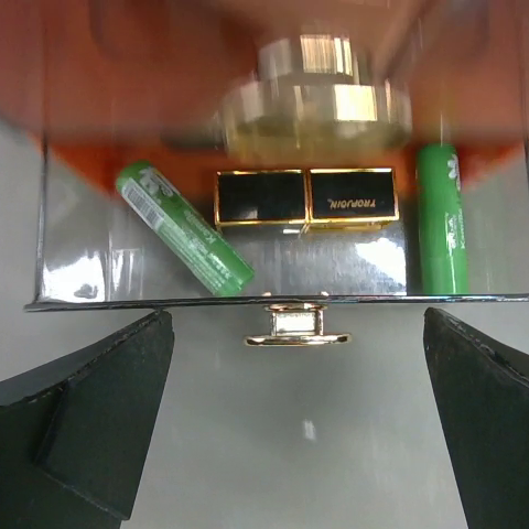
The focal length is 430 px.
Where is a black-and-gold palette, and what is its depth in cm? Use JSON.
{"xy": [306, 198], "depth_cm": 18.1}
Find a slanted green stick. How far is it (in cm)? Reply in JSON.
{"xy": [183, 225], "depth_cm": 17.7}
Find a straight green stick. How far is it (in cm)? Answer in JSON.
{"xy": [442, 220], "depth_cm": 18.3}
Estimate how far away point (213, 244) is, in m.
0.178
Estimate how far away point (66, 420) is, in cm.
8.4
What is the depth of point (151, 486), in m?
0.185
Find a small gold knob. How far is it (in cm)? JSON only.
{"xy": [297, 328], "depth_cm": 17.4}
